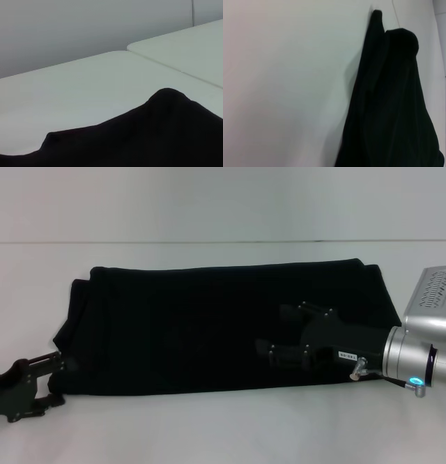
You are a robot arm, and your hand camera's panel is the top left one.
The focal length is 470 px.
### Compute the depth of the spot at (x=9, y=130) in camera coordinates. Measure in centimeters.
55.6 cm.

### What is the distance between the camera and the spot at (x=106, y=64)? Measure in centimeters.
74.5 cm.

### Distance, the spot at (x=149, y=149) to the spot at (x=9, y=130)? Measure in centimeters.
17.9 cm.

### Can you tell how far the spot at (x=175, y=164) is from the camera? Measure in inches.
17.2 in.

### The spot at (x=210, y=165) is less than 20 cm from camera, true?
No.

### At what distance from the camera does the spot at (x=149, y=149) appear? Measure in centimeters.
46.7 cm.

